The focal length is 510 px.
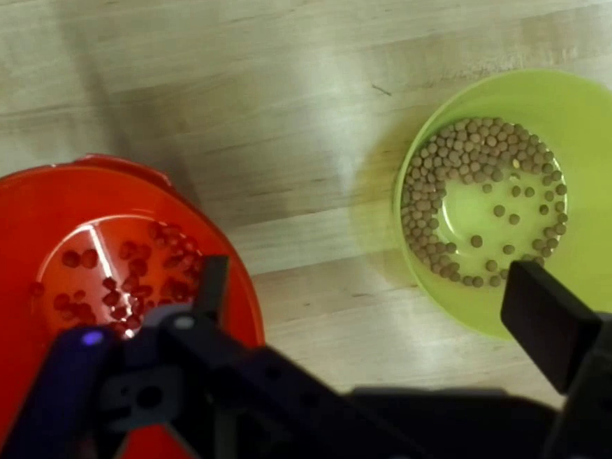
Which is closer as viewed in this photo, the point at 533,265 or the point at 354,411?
the point at 354,411

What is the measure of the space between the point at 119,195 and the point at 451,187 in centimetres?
16.6

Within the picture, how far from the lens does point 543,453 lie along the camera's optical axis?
75mm

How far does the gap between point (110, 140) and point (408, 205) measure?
0.155m

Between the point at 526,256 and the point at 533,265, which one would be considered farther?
the point at 526,256

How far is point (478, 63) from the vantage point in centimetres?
26.8

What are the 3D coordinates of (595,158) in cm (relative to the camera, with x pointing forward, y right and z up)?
(25.4, 13.9, 3.4)

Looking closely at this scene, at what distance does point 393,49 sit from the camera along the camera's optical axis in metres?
0.264

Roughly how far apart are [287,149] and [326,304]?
3.29 inches

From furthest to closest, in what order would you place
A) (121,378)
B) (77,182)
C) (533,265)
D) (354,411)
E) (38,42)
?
1. (38,42)
2. (77,182)
3. (533,265)
4. (121,378)
5. (354,411)

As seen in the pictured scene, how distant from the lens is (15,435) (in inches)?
3.13

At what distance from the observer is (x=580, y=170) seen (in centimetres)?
26.4

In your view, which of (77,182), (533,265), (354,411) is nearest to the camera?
(354,411)

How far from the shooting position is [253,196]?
0.264 meters

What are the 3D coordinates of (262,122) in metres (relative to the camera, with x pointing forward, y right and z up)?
(0.261, -0.023, 0.055)

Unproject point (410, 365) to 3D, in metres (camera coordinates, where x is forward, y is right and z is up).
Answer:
(0.279, 0.056, -0.073)

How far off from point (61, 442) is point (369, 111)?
0.221 meters

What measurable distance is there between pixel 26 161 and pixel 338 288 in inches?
6.81

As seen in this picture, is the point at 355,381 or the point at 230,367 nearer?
the point at 230,367

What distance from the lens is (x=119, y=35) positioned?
25.1 centimetres

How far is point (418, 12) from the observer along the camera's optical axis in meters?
0.264

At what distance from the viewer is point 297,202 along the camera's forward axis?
26.6cm

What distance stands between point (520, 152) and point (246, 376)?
0.225m
